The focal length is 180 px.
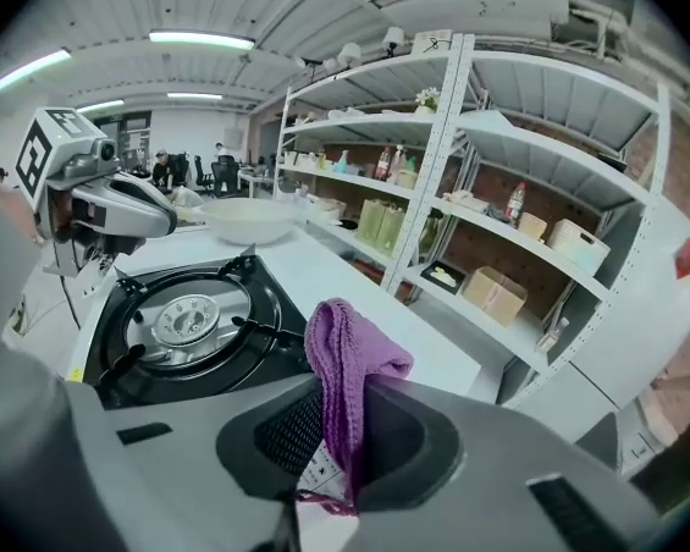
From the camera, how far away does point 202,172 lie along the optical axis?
3940 mm

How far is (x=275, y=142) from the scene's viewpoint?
2.737m

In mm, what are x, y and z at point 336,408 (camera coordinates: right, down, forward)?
(-4, 69, 84)

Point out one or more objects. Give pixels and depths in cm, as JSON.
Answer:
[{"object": "burner", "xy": [189, 318], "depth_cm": 15.1}, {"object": "cloth", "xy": [348, 359], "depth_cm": 9.0}]

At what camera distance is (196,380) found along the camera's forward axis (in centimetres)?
9.9

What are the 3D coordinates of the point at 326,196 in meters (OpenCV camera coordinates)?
(-0.250, -1.106, 2.444)

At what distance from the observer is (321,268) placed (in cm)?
46.7

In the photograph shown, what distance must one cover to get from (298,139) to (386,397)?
9.524 ft

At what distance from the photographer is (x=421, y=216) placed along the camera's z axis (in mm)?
928

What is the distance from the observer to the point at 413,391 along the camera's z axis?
0.074m

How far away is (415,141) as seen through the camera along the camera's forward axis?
1249 millimetres

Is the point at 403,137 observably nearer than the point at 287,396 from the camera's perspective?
No

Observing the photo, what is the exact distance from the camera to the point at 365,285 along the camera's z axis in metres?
0.441

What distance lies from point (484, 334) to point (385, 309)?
4.912 feet

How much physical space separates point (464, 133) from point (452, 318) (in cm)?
136.5

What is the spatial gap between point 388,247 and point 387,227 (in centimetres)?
12.4

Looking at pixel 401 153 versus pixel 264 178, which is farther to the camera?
pixel 264 178
